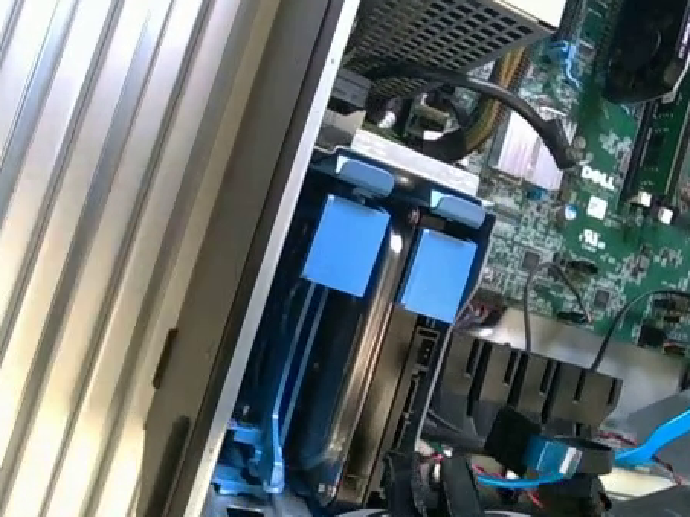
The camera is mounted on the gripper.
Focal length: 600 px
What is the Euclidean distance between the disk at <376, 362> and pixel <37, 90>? 22.5 cm.
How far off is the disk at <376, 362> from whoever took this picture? 19.1 cm.
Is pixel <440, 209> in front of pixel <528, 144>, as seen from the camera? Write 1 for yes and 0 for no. 1
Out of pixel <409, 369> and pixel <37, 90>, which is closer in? Pixel <409, 369>.
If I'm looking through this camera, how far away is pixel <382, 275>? 19.2 cm.
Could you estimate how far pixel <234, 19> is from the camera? 32.4 cm.
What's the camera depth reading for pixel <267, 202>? 16.4 cm.
